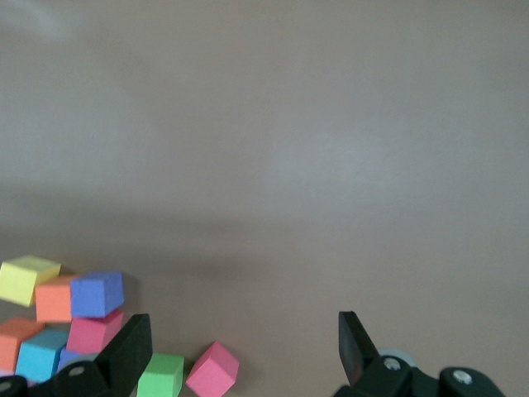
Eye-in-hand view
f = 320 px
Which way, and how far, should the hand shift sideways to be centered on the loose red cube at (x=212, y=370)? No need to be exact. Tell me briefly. It comes to 7 cm left.
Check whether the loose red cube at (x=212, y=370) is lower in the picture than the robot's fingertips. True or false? True.
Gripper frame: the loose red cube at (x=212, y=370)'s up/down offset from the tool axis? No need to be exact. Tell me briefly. Nudge it 26 cm down.
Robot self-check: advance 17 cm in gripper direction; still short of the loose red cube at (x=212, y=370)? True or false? true
